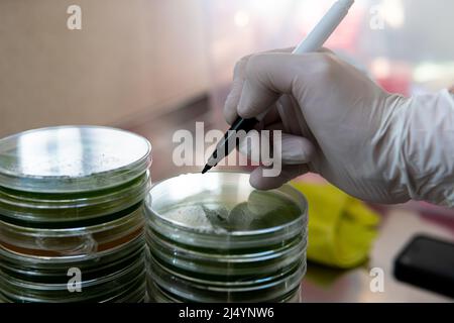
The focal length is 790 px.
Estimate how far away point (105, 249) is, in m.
0.44
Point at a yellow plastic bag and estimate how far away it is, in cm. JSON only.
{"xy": [337, 226], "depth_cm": 66.5}
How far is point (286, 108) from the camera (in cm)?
51.0
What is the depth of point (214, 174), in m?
0.48
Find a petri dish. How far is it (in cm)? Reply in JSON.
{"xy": [225, 240], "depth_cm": 40.4}
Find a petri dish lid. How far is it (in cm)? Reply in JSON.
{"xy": [224, 210], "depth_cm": 44.7}
